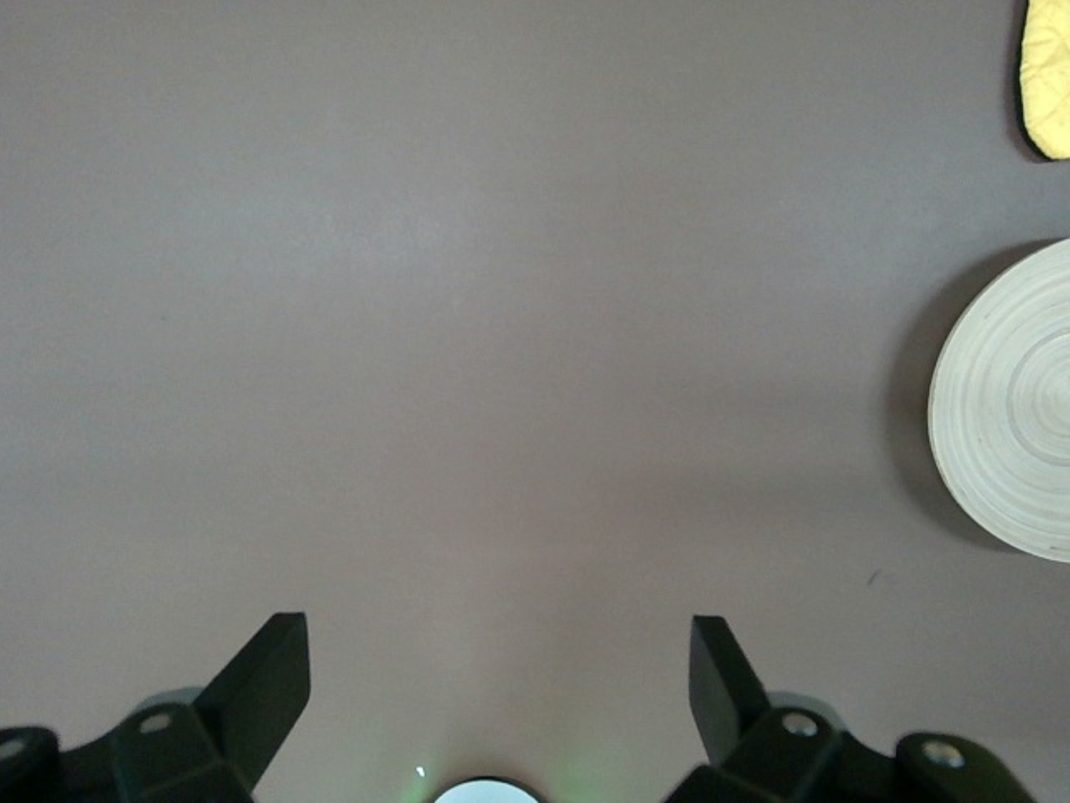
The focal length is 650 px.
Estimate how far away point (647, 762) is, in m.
0.694
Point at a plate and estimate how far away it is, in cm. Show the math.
Pixel: (1000, 380)
Edges: (998, 276), (998, 537)
Span in pixels = 537 − 276 = 261 px
Physical span ≈ 24.4 cm
Depth = focal length × physical span ÷ span in pixels = 650 × 24.4 ÷ 261 = 60.8 cm
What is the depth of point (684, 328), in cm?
61.7
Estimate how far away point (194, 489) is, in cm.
66.4
